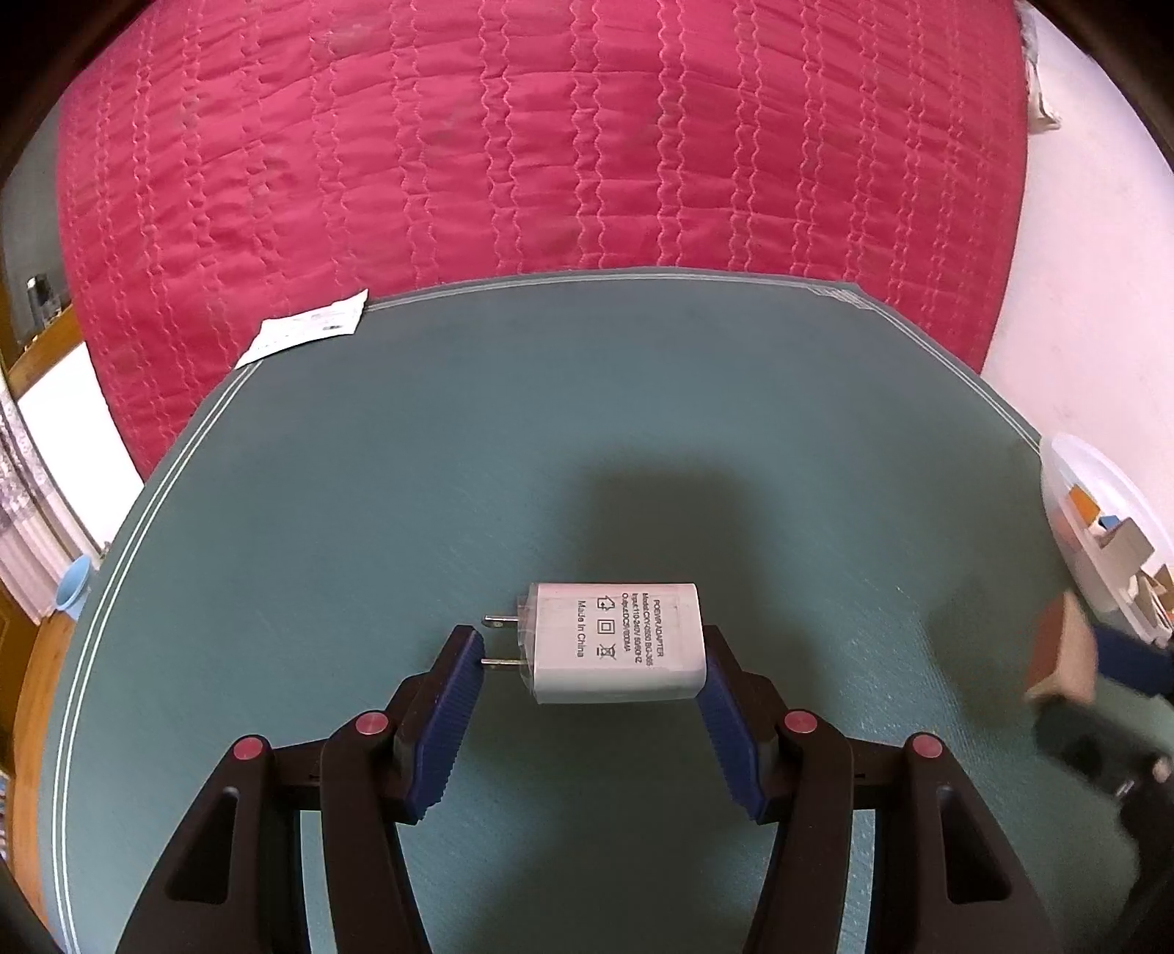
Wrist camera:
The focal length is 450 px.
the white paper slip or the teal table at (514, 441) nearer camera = teal table
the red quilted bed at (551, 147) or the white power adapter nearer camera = white power adapter
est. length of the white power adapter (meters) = 0.047
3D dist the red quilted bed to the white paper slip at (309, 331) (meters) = 0.335
